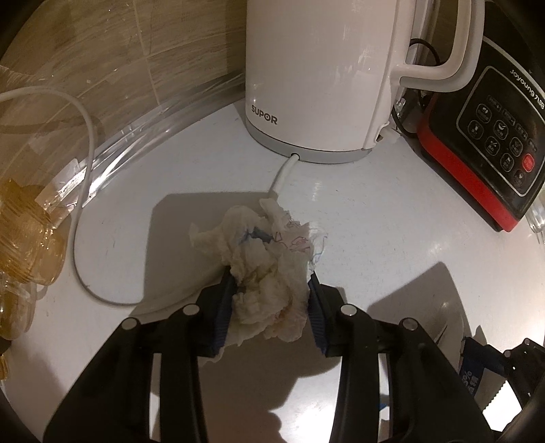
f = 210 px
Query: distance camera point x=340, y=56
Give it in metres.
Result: Approximately 0.097 metres.
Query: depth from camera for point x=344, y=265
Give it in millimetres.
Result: Approximately 128 millimetres.
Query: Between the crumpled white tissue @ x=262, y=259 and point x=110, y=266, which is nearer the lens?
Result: The crumpled white tissue @ x=262, y=259, by the look of it.
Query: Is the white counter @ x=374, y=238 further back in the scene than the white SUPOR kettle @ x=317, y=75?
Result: yep
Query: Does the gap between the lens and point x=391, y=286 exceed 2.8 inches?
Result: yep
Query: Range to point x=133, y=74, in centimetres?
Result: Roughly 13.4 centimetres.
